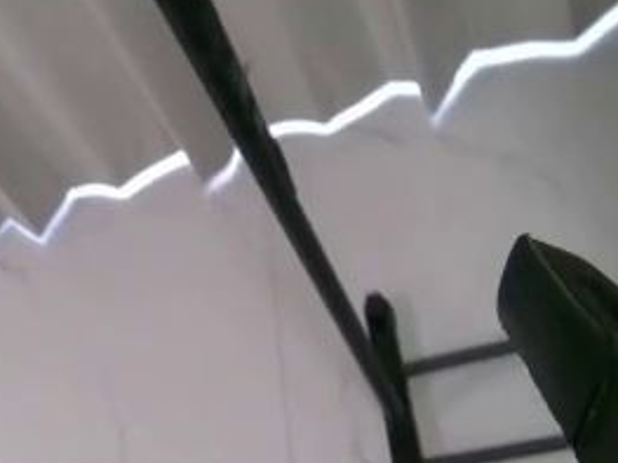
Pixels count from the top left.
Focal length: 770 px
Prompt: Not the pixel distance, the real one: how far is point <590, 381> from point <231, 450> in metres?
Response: 0.95 m

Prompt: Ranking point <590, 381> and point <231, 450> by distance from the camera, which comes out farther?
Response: point <231, 450>

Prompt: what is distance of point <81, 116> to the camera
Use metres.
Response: 1.36 m

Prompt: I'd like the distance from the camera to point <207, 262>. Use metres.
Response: 1.32 m

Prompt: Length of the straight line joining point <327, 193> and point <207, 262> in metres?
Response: 0.23 m

